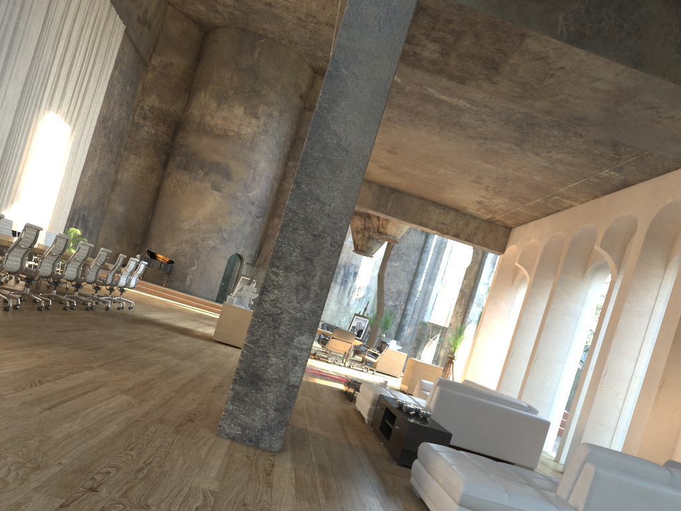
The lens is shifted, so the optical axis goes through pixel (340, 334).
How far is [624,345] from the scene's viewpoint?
7.14 m

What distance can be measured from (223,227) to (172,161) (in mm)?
3836

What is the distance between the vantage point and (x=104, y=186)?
23.3 metres

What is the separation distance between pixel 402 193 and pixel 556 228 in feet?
10.6

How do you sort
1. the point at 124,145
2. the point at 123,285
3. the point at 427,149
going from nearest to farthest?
the point at 427,149, the point at 123,285, the point at 124,145

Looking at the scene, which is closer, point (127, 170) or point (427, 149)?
point (427, 149)

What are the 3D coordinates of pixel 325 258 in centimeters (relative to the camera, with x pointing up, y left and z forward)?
(51, 10, 393)

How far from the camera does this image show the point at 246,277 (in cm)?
5147

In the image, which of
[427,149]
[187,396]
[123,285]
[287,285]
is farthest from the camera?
[123,285]

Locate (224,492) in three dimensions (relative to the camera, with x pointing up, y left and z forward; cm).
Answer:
(-77, 57, 286)

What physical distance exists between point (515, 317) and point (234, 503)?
26776 millimetres

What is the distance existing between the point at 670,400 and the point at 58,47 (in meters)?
17.5

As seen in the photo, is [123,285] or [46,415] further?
[123,285]

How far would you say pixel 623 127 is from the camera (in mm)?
4964

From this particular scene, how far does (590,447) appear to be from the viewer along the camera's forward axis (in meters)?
3.31

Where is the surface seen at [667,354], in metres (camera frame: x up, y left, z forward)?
(-0.20, -3.39, 6.06)

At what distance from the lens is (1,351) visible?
446 cm

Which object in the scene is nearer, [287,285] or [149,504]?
[149,504]

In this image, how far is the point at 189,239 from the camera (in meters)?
24.4

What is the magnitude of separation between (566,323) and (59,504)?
27.5 feet

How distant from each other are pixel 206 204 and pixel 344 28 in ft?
70.8

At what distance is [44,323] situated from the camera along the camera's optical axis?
6559 mm

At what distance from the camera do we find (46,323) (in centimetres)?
662
